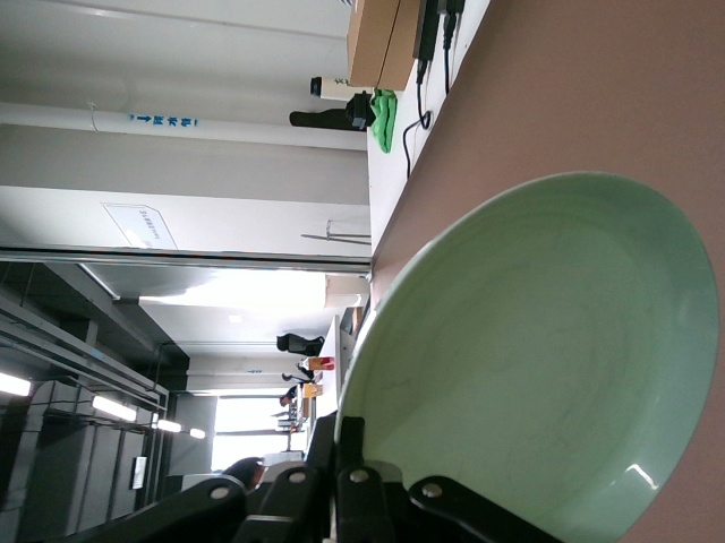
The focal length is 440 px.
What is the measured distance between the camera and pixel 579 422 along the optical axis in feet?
0.661

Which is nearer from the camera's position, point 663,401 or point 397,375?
point 397,375

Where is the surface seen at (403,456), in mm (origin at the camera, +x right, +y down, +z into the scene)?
(15, 72, 175)

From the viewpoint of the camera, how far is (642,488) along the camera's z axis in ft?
0.628

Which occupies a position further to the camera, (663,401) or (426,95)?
(426,95)

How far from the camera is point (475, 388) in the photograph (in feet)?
0.615

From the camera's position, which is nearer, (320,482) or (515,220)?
(320,482)

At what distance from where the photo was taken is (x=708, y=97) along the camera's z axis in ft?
0.838

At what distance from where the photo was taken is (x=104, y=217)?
2.780 metres

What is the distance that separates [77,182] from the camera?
2.544 meters

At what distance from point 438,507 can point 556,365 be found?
0.113m

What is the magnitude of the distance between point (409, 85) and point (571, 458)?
36.95 inches

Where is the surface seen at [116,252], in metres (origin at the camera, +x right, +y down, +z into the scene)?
(-0.778, -0.074, 1.358)

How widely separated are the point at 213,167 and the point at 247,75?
1.950 ft

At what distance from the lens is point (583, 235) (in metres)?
0.166

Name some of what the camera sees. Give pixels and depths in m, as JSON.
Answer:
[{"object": "green plate", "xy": [545, 363], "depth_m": 0.191}]

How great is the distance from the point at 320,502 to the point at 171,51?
9.380ft

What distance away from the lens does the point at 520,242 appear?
0.528 feet
